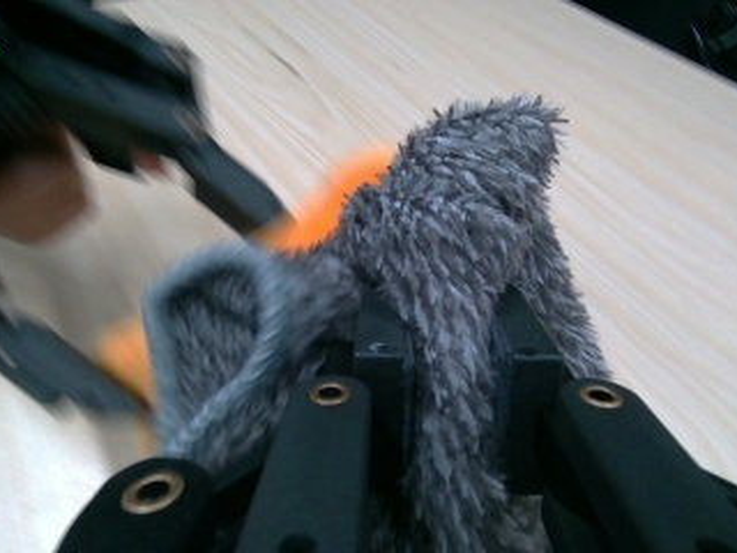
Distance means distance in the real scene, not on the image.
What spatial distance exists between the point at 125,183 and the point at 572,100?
33.9cm

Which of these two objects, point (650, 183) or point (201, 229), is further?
point (650, 183)

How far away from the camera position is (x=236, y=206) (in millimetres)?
143

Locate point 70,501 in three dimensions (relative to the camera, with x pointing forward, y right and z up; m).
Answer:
(0.191, -0.112, -0.084)

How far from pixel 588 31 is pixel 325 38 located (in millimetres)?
264

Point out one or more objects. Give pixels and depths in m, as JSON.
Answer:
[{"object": "grey fuzzy cloth", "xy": [464, 220], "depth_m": 0.079}]

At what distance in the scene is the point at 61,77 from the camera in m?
0.13

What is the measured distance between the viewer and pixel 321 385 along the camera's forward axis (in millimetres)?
68

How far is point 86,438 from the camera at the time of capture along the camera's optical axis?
0.677 ft

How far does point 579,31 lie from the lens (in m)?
0.49

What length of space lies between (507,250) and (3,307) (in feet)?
0.39

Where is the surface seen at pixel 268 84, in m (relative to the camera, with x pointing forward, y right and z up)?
(0.390, -0.077, 0.149)

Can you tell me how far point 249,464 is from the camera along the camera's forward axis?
68mm

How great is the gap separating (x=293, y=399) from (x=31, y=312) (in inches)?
9.23

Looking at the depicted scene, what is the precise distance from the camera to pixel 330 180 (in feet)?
1.05

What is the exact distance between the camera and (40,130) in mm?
159

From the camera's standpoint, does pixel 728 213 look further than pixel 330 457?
Yes

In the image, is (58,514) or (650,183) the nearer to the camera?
(58,514)
